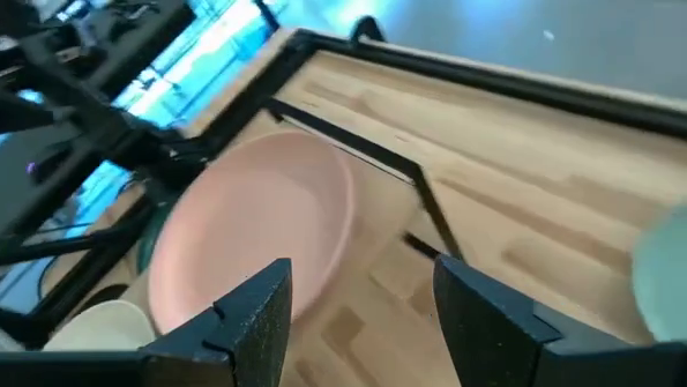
[INFO] measured fingertip distance to the pink plate at (254, 236): 23.1 cm
